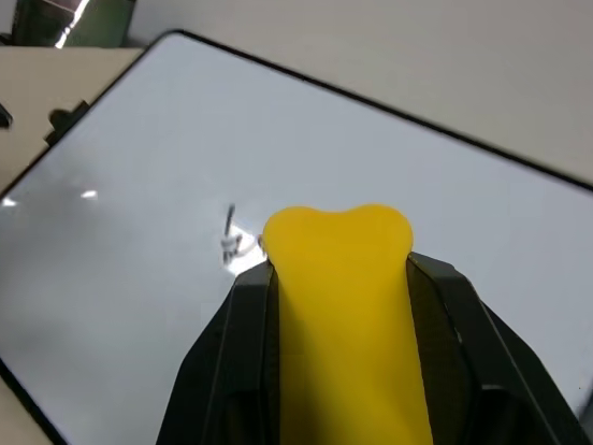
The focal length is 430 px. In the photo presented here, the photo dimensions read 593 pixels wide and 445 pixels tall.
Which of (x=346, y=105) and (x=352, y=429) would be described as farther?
(x=346, y=105)

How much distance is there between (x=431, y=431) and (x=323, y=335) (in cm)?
2.7

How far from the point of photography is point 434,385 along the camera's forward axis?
0.08 metres

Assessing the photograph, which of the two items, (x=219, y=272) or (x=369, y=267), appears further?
(x=219, y=272)

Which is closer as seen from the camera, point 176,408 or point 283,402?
point 176,408

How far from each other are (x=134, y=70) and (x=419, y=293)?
0.22 m

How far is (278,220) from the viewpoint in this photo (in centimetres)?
10.2

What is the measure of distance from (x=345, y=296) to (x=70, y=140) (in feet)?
0.66

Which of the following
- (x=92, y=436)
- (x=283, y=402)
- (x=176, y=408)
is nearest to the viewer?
(x=176, y=408)

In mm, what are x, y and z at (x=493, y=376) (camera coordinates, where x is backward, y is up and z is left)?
(-61, -23, -29)

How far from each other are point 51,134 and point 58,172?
0.079 ft

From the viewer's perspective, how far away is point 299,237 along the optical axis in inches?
3.95

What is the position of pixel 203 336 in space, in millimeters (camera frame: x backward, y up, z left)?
(-73, -20, 16)

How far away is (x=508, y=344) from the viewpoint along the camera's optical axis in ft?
0.22

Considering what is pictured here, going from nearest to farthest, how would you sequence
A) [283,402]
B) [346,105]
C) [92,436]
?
[283,402] → [92,436] → [346,105]

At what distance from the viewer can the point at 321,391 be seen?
0.275ft

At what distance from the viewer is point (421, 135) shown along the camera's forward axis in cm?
20.0

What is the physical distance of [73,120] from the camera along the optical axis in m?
0.23

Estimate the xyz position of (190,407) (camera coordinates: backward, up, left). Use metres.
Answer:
(-0.060, -0.027, 0.015)

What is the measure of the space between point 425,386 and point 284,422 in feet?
0.10

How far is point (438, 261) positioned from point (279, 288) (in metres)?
0.04

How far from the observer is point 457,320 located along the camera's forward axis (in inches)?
2.73

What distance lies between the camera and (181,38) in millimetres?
252
